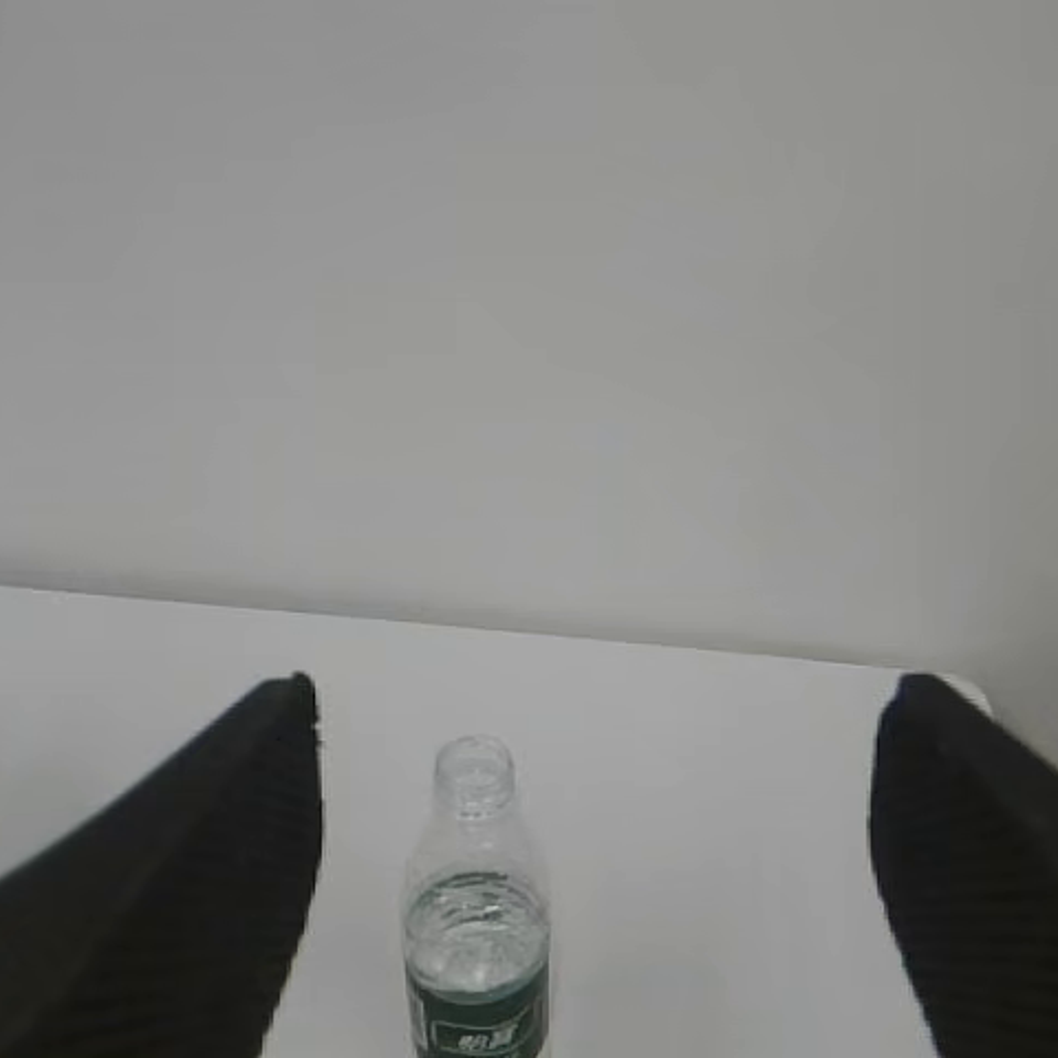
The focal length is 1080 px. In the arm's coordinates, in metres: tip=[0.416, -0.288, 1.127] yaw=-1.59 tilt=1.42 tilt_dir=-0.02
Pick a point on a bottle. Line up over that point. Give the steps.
Bottle: pixel (477, 918)
Where the gripper would land: below the picture
Error right in the picture ≈ -0.020 m
Error up in the picture ≈ 0.143 m
Picture right, in the arm's axes = (cos(yaw), sin(yaw)) = (cos(-1.59), sin(-1.59)) = (-0.019, -1.000)
Picture up, in the arm's axes = (-sin(yaw), cos(yaw)) = (1.000, -0.019)
Move = error right * picture right + error up * picture up = -0.020 * (-0.019, -1.000) + 0.143 * (1.000, -0.019) = (0.143, 0.017) m
New position = tip + move = (0.416, -0.288) + (0.143, 0.017) = (0.559, -0.271) m
Length of the move = sqrt(0.143^2 + 0.017^2) = 0.144 m
Lined up already (within 0.02 m)? 0.144 >= 0.02, so no
